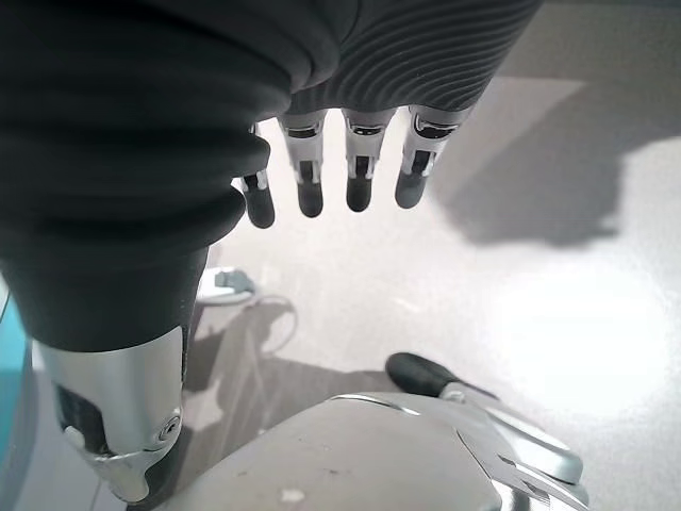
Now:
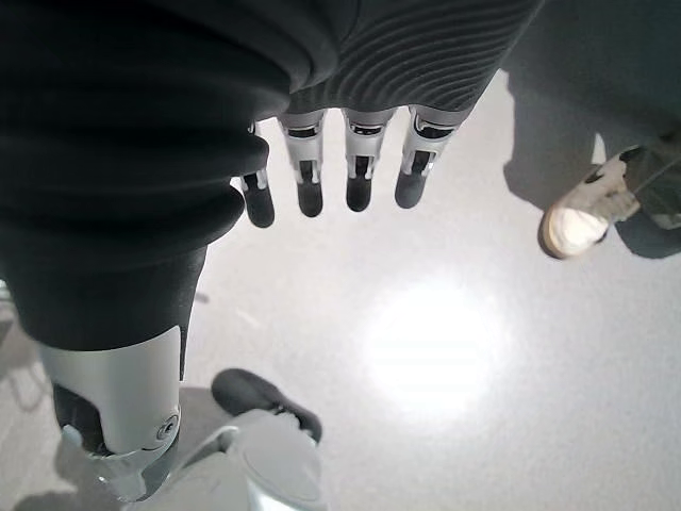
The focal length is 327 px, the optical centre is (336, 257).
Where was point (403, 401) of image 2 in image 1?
[592, 381]
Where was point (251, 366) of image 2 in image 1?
[419, 350]
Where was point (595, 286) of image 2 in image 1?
out of view
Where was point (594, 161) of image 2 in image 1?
out of view
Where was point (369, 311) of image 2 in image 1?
[536, 288]
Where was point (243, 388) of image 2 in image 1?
[417, 369]
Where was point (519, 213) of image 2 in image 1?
out of view
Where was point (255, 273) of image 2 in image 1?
[409, 262]
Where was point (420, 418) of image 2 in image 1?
[616, 399]
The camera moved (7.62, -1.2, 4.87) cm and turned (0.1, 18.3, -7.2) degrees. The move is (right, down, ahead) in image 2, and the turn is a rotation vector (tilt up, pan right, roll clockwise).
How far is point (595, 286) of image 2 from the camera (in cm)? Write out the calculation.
In image 1: out of view, so can't triangulate
Depth ≈ 59.4 cm
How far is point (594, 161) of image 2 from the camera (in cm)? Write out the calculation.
In image 1: out of view, so can't triangulate
Depth ≈ 62.3 cm
